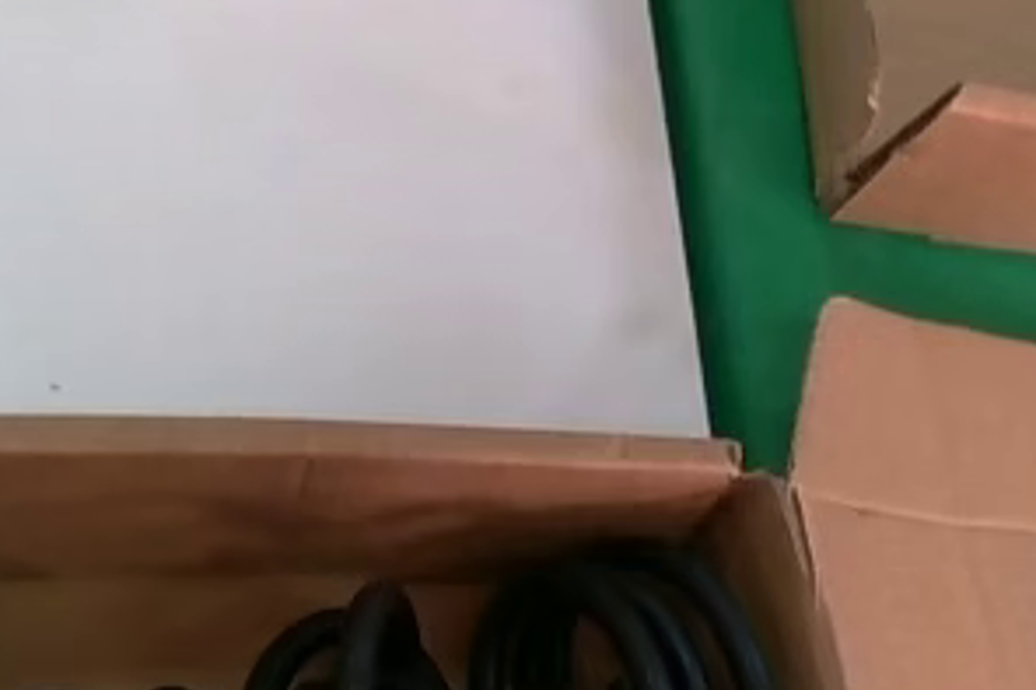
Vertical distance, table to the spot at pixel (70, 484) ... 4.2 cm.
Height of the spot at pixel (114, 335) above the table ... 0.0 cm.
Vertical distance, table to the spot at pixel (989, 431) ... 2.8 cm.
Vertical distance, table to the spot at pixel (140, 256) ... 0.0 cm.
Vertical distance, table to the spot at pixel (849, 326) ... 4.1 cm.
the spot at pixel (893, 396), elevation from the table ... 3.7 cm.
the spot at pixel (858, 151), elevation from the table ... 3.4 cm.
